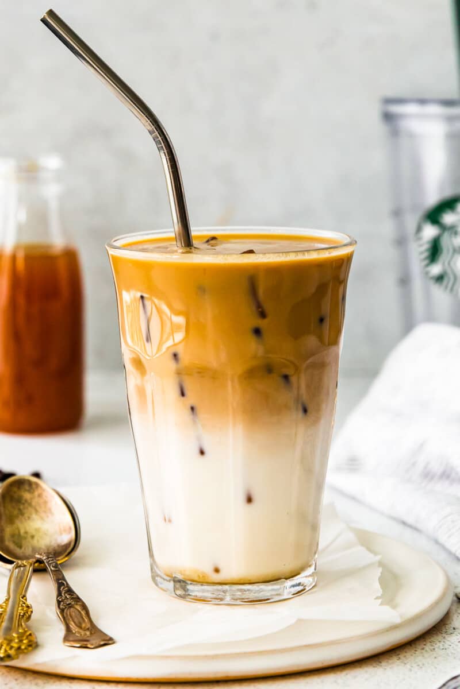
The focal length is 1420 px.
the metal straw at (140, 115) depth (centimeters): 51
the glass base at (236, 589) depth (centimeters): 52
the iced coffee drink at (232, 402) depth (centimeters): 51
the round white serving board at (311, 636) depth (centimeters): 48
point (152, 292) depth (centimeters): 50
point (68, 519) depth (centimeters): 56
